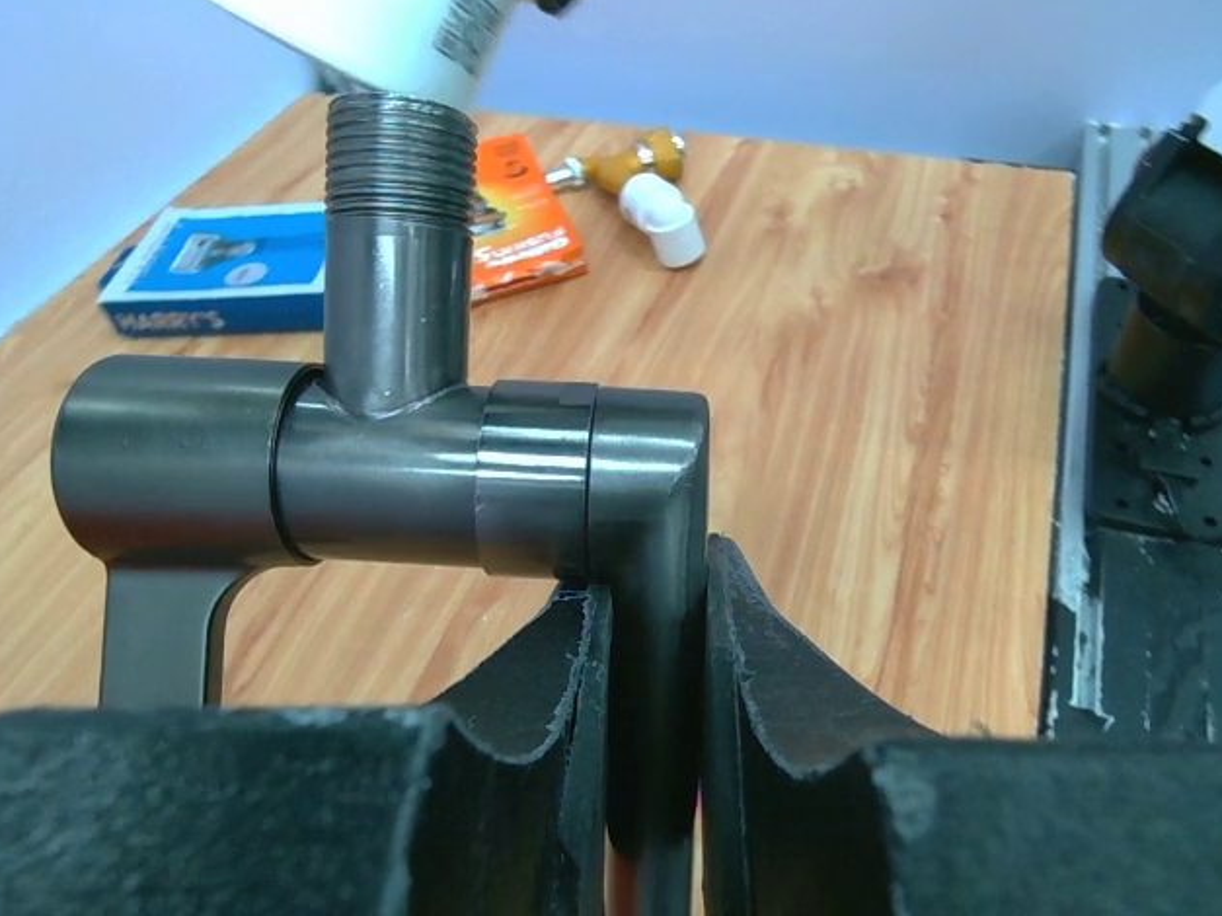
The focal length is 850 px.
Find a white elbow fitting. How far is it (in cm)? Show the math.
Pixel: (655, 209)
Opposite edges: (633, 178), (696, 260)
Size in pixels = √((696 − 633)² + (260 − 178)²) = 103 px
Real size ≈ 7.2 cm
Depth = focal length × real size ÷ size in pixels = 850 × 7.2 ÷ 103 = 59.4 cm
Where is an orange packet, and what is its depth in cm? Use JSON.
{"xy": [529, 248], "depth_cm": 58.1}
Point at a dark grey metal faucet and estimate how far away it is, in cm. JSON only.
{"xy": [236, 466], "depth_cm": 10.6}
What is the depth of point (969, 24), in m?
0.649
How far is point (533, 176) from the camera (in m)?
0.642
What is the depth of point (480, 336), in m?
0.557
